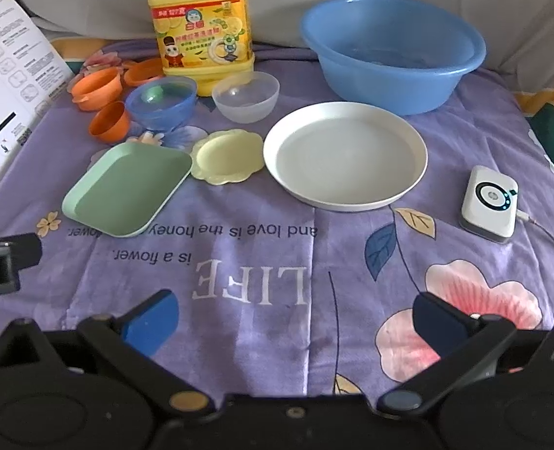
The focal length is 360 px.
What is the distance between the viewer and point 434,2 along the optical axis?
19.69 inches

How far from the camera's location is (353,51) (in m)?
0.572

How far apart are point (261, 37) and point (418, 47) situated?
0.912 ft

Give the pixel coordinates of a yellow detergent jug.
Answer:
(203, 21)

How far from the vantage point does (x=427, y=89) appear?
41.4 cm

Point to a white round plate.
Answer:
(347, 156)

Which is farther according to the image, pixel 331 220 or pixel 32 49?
pixel 32 49

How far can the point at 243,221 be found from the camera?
371mm

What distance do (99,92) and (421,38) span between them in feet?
1.814

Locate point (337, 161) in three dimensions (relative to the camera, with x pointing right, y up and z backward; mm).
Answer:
(70, 75, -420)

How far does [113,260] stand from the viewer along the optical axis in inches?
13.80

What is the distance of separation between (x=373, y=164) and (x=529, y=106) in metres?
0.415

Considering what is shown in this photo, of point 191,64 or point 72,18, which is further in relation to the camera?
point 72,18

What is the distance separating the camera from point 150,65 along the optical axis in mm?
598

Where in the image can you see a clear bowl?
(245, 96)

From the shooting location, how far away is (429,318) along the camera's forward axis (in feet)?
0.363

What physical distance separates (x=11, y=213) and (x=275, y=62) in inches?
19.30

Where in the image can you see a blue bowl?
(161, 102)

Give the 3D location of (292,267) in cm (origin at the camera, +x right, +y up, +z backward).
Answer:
(1.4, -4.0, -33.4)

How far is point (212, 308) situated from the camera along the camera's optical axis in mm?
307

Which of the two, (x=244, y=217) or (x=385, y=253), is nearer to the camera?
(x=385, y=253)

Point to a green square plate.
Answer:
(129, 187)

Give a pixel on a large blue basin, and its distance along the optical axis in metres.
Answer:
[393, 51], 0.570 metres
